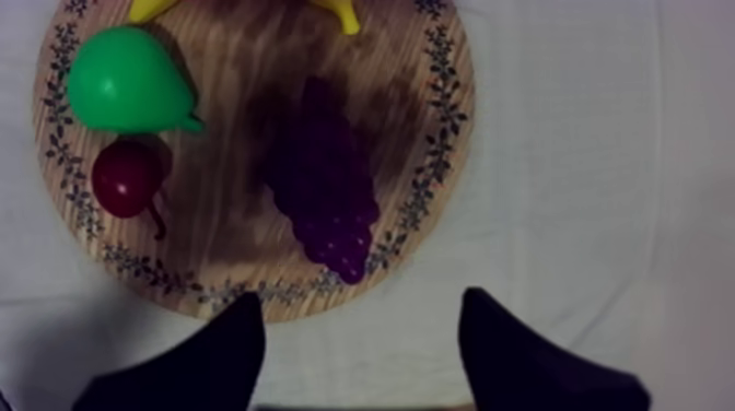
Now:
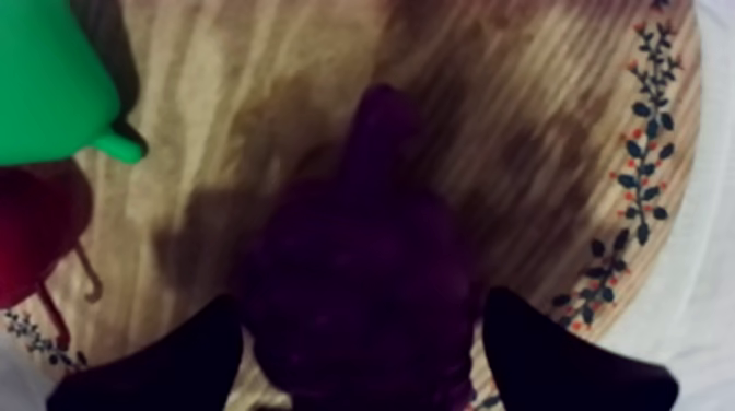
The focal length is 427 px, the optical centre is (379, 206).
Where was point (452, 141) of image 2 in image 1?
[345, 100]
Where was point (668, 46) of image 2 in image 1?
[444, 35]
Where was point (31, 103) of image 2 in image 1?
[163, 98]
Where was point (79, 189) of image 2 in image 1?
[164, 154]
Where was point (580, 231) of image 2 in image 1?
[418, 132]
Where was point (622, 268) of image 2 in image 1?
[449, 148]
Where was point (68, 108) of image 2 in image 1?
[176, 102]
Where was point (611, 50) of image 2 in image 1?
[413, 45]
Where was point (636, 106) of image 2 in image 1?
[431, 67]
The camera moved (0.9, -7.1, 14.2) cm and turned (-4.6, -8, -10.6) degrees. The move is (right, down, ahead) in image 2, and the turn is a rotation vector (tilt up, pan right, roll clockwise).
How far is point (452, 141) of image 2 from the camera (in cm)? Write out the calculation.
Same point in image 1: (345, 100)
Lens distortion: small
With the camera's turn undone = (345, 100) rotated by (4.6, 8, 10.6) degrees = (428, 64)
Parallax in y = 64 - 141 = -77 px
Pixels from centre = 64 - 206 = -142 px
Depth = (focal length · move down - pixels from centre · move ahead) / parallax = (427 · (-7.1) - (-142) · 14.2) / (-77) = (-3031.7 - (-2016.4)) / (-77) = -1015.3 / (-77) = 13.2 cm
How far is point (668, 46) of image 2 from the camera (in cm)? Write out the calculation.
Same point in image 1: (444, 35)
Lens distortion: too large to triangulate
Estimated depth ≈ 10.7 cm
